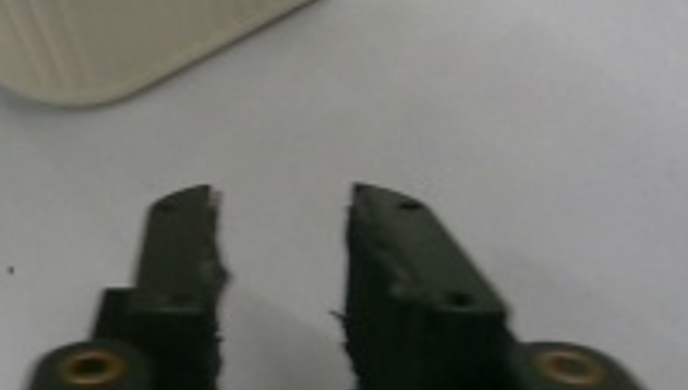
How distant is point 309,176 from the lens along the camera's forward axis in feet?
0.49

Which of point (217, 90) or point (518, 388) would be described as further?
point (217, 90)

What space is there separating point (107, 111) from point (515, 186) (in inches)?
3.29

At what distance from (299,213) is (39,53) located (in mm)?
59

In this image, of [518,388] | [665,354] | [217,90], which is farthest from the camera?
[217,90]

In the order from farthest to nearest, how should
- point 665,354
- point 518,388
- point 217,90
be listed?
point 217,90, point 665,354, point 518,388

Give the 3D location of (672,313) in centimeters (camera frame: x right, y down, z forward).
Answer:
(5.6, 2.1, 14.0)

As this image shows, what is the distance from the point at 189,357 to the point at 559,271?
0.09 metres

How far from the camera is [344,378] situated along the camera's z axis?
129 millimetres

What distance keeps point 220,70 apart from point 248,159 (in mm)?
24

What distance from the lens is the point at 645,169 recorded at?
0.15 meters

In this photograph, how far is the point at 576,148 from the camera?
0.511 ft

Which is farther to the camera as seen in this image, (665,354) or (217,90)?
(217,90)

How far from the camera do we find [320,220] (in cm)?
14.4

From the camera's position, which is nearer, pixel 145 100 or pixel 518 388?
pixel 518 388

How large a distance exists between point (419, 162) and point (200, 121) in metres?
0.04

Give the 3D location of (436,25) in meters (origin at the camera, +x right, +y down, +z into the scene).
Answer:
(0.019, -0.037, 0.169)

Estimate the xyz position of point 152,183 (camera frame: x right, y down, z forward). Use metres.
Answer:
(-0.038, -0.002, 0.145)

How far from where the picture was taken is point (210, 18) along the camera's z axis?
15.2cm

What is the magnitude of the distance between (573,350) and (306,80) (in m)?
0.10

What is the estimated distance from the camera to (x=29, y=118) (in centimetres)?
15.0

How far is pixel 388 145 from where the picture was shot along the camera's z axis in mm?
153

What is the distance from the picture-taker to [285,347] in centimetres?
13.1
